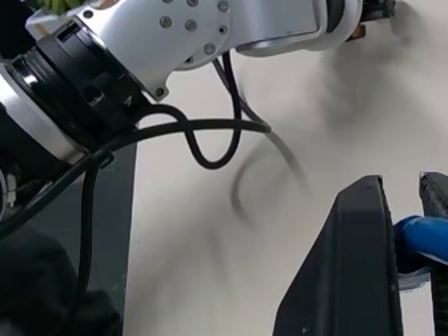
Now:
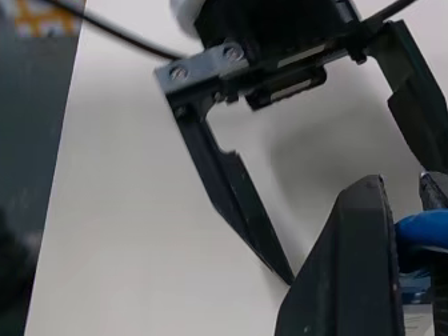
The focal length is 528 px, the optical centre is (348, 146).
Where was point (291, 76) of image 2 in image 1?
moved
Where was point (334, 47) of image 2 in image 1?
moved
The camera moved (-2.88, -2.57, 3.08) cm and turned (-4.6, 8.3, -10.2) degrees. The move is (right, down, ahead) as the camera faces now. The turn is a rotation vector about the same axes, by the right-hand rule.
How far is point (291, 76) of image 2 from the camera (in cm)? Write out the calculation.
Same point in image 1: it moved, so can't triangulate
Depth: about 19.8 cm
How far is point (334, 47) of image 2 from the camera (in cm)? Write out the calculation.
Same point in image 1: it moved, so can't triangulate
Depth: about 19.8 cm
